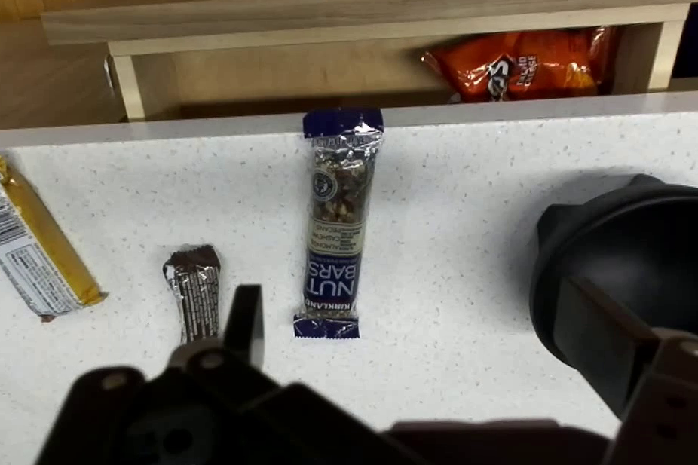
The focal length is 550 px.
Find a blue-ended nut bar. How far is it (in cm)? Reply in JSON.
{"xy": [337, 224], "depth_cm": 33.4}
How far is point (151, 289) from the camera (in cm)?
39.2
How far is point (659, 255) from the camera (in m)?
0.319
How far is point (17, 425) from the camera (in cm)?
47.8
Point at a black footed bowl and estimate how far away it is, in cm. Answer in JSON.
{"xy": [687, 248], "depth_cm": 30.8}
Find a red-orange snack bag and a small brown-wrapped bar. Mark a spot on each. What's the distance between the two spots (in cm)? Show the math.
Red-orange snack bag: pixel (528, 65), depth: about 38.9 cm
Small brown-wrapped bar: pixel (196, 292), depth: about 35.8 cm
Difference across the image: about 27.7 cm
Depth difference = 38.9 - 35.8 = 3.1 cm
Straight-line distance = sqrt(difference across the image^2 + depth difference^2) = sqrt(27.7^2 + 3.1^2) = 27.9 cm
